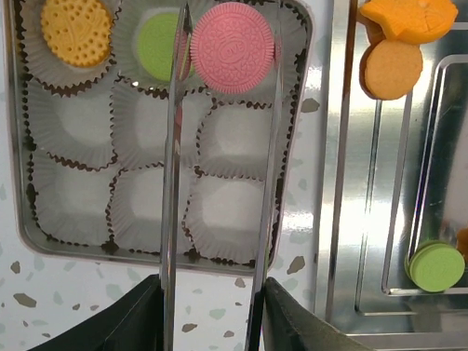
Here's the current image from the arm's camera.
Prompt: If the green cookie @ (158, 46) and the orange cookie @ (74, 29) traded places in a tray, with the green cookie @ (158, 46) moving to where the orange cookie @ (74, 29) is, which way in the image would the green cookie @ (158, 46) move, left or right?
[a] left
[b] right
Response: a

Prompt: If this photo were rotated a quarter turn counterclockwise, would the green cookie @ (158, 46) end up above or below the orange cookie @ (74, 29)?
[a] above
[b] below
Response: a

